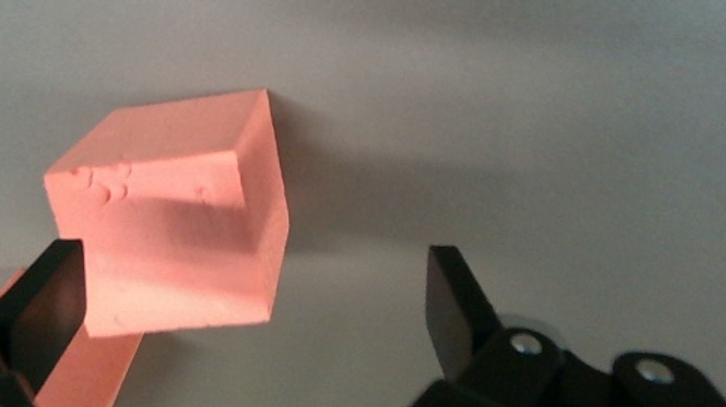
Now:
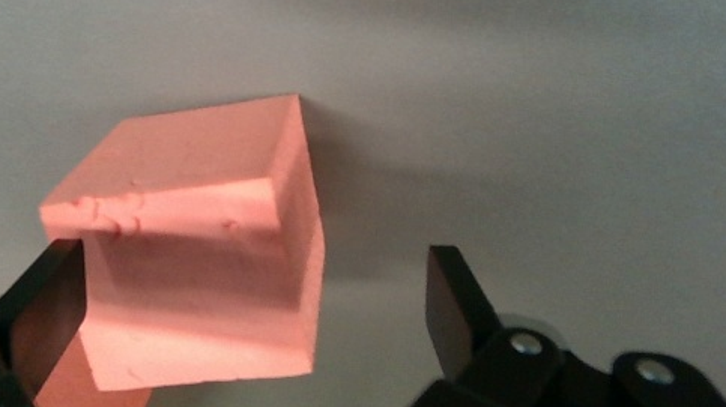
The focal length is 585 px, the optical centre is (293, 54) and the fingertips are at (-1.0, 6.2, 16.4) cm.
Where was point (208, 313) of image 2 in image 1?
[182, 266]
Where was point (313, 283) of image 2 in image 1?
[275, 247]
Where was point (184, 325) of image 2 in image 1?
[162, 277]
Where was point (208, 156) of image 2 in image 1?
[186, 136]
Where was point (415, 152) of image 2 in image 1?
[369, 140]
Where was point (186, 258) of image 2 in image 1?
[165, 218]
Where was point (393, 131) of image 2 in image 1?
[351, 122]
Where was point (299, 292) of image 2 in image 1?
[260, 248]
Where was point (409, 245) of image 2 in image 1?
[364, 221]
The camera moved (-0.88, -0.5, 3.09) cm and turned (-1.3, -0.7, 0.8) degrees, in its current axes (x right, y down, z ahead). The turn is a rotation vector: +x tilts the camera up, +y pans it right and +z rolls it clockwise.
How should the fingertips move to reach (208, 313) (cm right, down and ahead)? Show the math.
In image 1: (182, 266)
Lens distortion: small
Without the rotation = (182, 266) rotated by (1.3, 0.7, -0.8) degrees = (193, 252)
Shift in y = 252 - 313 = -61 px
Pixels from centre = 252 - 54 = 198 px
Depth = (focal length · move down - pixels from centre · move ahead) / shift = (585 · (-0.5) - 198 · 3.09) / (-61) = (-292.5 - 611.82) / (-61) = -904.32 / (-61) = 14.8 cm
Right of the camera = (x - centre x) · depth / focal length = (208 - 293) · 14.8 / 585 = -2.2 cm
Down from the camera = (y - centre y) · depth / focal length = (313 - 54) · 14.8 / 585 = 6.6 cm
Offset = (right, down, depth) - fingertips = (-2.2, 6.6, 14.8) - (-1.0, 6.2, 16.4) = (-1.2, 0.4, -1.6) cm
Between the fingers? yes
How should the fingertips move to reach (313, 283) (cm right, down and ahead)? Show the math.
In image 1: (275, 247)
Lens distortion: small
Without the rotation = (275, 247) rotated by (1.3, 0.7, -0.8) degrees = (285, 233)
Shift in y = 233 - 283 = -50 px
Pixels from centre = 233 - 54 = 179 px
Depth = (focal length · move down - pixels from centre · move ahead) / shift = (585 · (-0.5) - 179 · 3.09) / (-50) = (-292.5 - 553.11) / (-50) = -845.61 / (-50) = 16.9 cm
Right of the camera = (x - centre x) · depth / focal length = (313 - 293) · 16.9 / 585 = 0.6 cm
Down from the camera = (y - centre y) · depth / focal length = (283 - 54) · 16.9 / 585 = 6.6 cm
Offset = (right, down, depth) - fingertips = (0.6, 6.6, 16.9) - (-1.0, 6.2, 16.4) = (1.6, 0.4, 0.5) cm
Between the fingers? yes
